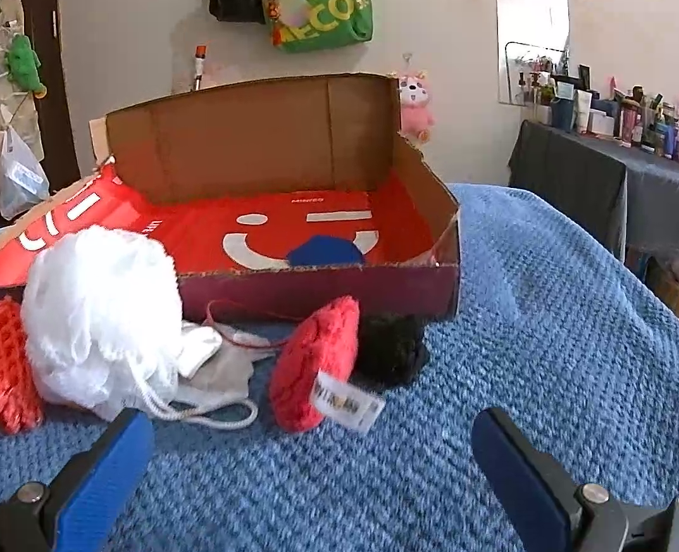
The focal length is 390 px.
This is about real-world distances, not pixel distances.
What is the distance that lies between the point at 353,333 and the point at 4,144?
142.6 centimetres

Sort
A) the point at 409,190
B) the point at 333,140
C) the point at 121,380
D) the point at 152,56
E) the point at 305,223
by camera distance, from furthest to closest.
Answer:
the point at 152,56 → the point at 333,140 → the point at 305,223 → the point at 409,190 → the point at 121,380

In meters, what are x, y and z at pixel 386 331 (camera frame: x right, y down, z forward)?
(0.022, 0.025, 0.177)

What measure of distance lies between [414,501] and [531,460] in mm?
68

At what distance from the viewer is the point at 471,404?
0.17m

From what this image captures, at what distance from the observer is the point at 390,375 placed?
0.18 metres

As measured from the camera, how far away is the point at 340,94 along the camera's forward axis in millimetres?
392

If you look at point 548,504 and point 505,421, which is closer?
point 548,504

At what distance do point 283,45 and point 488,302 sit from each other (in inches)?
44.57

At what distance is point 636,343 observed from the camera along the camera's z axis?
19.0cm

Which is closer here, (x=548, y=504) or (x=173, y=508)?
(x=548, y=504)

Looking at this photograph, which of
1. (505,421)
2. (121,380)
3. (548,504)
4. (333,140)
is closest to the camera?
(548,504)

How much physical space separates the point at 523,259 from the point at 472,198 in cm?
16.3

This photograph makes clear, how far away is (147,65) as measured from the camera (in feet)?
3.94

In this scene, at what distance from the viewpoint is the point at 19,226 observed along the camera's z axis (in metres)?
0.26

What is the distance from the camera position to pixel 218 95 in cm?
38.9

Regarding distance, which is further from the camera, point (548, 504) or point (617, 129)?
point (617, 129)

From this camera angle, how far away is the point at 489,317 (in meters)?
0.23

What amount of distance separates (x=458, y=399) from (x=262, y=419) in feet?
0.30

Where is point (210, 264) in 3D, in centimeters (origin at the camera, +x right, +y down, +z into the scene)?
(-10.2, -1.0, 29.4)

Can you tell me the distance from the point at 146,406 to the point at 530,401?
0.595 feet

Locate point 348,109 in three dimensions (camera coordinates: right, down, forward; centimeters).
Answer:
(1.2, -18.3, 40.0)

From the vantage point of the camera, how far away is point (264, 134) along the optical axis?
413mm
